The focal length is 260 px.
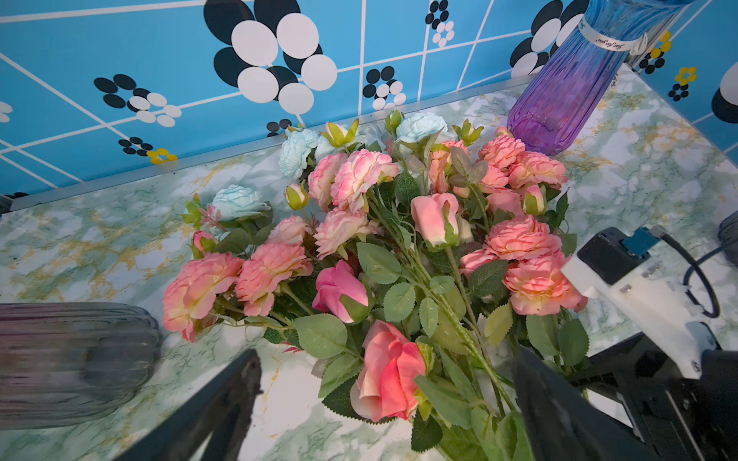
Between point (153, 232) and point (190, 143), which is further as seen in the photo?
point (190, 143)

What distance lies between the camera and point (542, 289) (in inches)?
9.55

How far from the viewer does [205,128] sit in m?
0.42

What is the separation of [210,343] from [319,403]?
0.15 metres

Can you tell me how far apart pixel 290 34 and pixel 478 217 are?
34.9 cm

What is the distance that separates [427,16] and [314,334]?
0.44 metres

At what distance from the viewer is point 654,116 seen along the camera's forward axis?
477 millimetres

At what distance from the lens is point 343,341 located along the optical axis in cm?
24.5

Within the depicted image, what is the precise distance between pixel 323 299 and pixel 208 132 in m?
0.36

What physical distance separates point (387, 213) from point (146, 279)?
33.1cm

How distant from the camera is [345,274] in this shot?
0.26m

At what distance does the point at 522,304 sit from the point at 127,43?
522 mm

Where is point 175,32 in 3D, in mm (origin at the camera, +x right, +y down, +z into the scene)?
(-250, -210, 312)

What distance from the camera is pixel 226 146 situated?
459 mm

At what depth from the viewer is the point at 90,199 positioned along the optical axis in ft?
1.26

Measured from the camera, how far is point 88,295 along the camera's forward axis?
1.069 feet

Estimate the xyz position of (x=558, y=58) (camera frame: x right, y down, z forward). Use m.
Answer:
(0.230, -0.194, 0.337)

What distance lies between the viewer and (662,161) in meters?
0.43

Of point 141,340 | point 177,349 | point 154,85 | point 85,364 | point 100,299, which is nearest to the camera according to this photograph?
point 85,364

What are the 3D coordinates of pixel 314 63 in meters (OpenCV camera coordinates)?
(-0.103, -0.222, 0.398)

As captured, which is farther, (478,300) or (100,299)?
(100,299)

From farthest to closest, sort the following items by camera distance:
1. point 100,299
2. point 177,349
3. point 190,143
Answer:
point 190,143
point 100,299
point 177,349

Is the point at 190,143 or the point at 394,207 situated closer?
the point at 394,207
